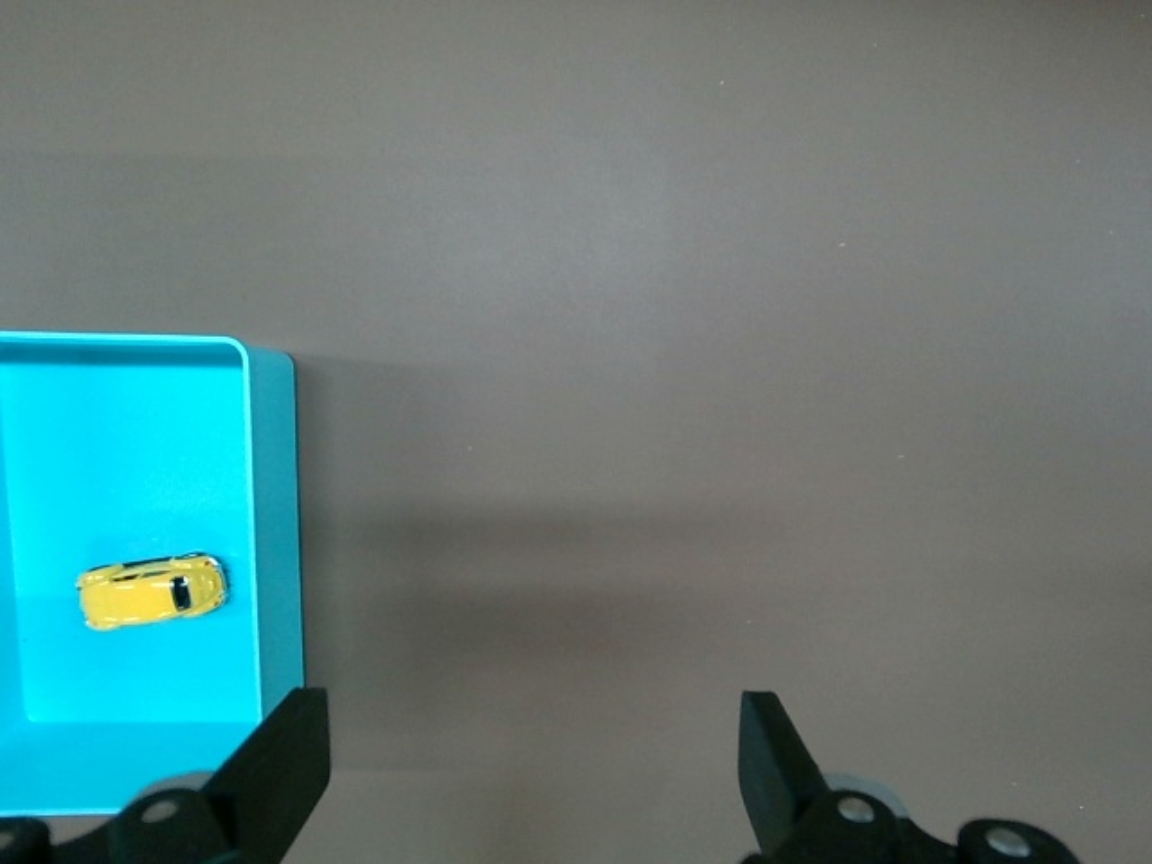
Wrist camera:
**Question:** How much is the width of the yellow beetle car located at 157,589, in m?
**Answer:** 0.047 m

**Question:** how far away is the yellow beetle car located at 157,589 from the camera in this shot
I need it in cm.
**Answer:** 52.1 cm

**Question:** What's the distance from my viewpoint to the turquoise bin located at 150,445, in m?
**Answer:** 0.537 m

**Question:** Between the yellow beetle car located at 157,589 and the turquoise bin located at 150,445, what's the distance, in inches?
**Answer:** 4.4 in

